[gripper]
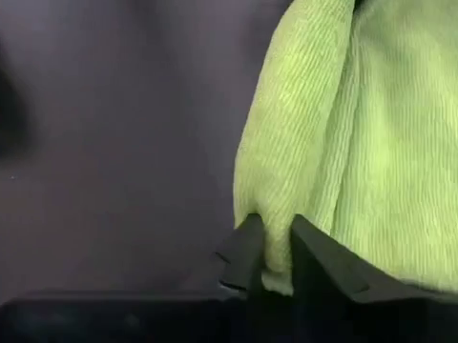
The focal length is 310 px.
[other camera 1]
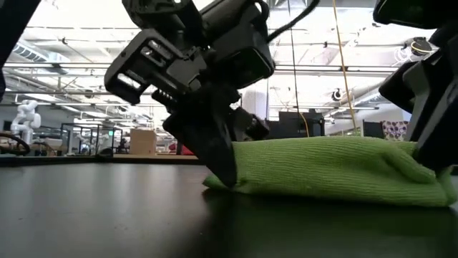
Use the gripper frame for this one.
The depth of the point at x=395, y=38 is 14 centimeters.
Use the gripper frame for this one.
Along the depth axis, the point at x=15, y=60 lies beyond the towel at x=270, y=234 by 8 centimeters.
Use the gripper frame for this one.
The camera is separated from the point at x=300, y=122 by 11 centimeters.
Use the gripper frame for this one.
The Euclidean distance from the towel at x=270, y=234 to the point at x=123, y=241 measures 7 centimeters.
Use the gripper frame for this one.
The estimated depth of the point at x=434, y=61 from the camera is 14 centimeters.
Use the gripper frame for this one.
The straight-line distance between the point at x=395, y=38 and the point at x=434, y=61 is 2 centimeters.
